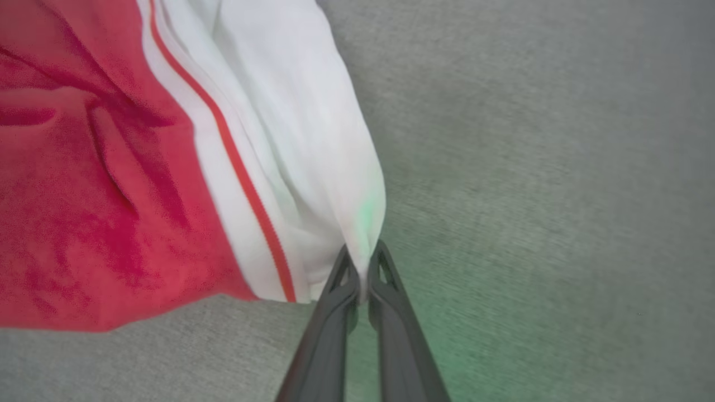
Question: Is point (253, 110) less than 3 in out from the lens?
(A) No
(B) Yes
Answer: (A) No

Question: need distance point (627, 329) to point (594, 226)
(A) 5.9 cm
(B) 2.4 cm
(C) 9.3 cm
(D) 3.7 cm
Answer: (A) 5.9 cm

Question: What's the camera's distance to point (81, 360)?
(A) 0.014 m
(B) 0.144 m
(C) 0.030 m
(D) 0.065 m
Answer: (B) 0.144 m

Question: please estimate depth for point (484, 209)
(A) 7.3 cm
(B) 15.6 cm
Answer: (B) 15.6 cm

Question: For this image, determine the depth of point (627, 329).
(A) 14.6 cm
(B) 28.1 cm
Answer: (A) 14.6 cm

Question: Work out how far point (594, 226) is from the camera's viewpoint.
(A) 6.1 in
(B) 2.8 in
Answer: (A) 6.1 in

